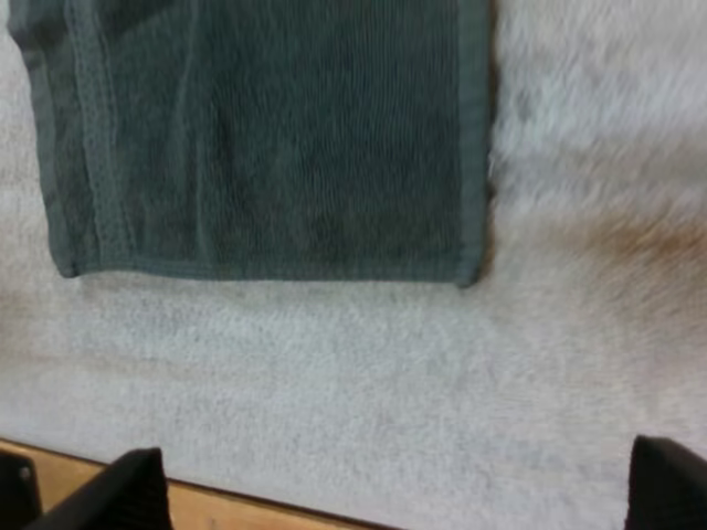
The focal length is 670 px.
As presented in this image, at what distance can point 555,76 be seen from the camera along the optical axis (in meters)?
0.247

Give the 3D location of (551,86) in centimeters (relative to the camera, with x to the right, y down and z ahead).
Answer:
(7.0, -6.9, 24.8)

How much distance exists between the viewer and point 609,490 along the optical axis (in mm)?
266

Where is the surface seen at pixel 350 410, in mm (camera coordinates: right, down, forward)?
(-5, 65, 326)

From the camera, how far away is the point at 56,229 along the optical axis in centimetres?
41.4

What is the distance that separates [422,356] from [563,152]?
10.6 centimetres

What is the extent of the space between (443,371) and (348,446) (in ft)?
0.231

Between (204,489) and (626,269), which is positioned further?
(204,489)

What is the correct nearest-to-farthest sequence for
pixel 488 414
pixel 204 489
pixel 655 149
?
pixel 655 149 → pixel 488 414 → pixel 204 489

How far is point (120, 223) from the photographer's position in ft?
1.260

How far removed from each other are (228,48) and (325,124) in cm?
6.5

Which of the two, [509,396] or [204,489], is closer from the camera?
[509,396]

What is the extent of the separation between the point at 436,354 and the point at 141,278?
18.5cm

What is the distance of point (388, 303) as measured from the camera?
11.90 inches

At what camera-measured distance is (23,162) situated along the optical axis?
0.419m

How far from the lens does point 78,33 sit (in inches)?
14.65

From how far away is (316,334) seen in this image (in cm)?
32.8

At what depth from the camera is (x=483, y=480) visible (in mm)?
295

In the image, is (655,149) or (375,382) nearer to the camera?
(655,149)

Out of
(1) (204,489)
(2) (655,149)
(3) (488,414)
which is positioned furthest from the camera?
(1) (204,489)

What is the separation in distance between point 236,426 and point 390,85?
7.95 inches

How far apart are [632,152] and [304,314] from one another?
0.542 ft

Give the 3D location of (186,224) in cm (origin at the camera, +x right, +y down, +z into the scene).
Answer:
(-9.3, -2.7, 35.7)
